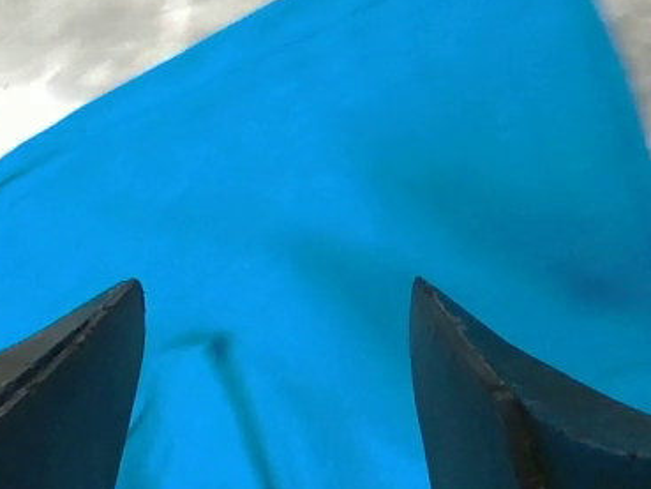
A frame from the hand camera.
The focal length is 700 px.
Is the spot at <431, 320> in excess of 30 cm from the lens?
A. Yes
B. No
B. No
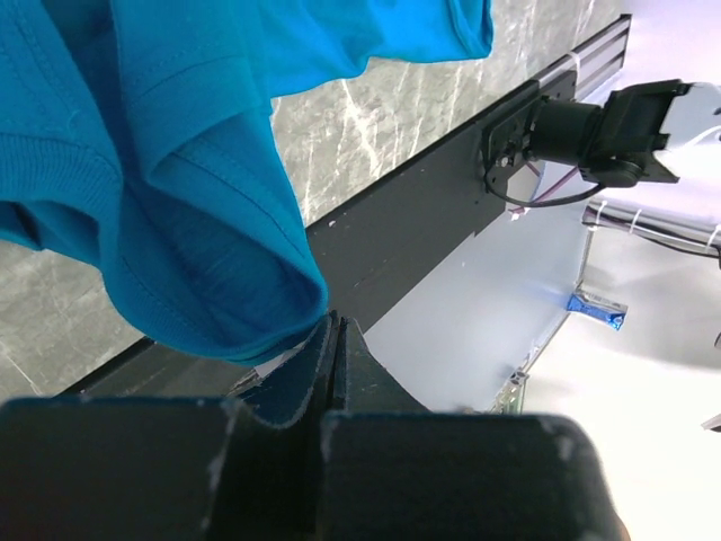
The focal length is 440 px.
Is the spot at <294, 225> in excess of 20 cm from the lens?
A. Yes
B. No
B. No
